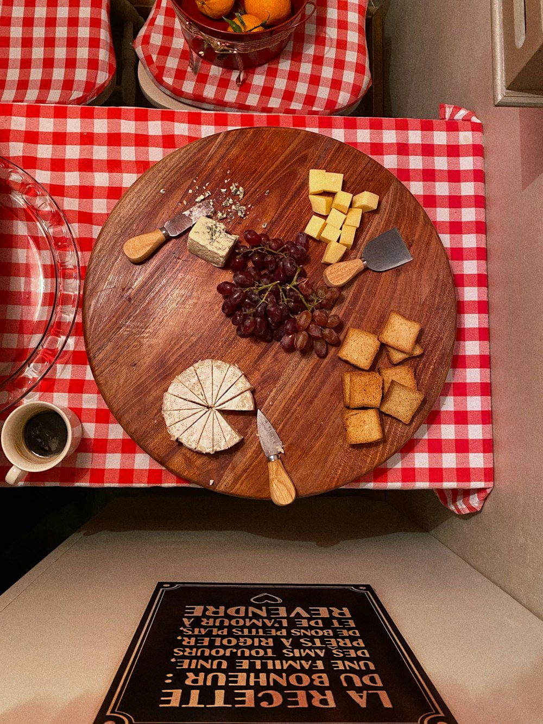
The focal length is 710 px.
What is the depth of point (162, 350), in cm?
94.6
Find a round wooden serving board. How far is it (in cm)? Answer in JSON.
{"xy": [196, 325], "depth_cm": 95.1}
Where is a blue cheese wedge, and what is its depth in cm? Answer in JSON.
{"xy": [210, 241], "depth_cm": 92.3}
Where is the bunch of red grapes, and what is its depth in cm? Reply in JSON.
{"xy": [279, 295], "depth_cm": 94.0}
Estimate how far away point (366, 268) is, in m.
0.968
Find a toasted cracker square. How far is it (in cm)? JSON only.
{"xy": [401, 402], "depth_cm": 93.9}
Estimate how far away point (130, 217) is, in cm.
95.7
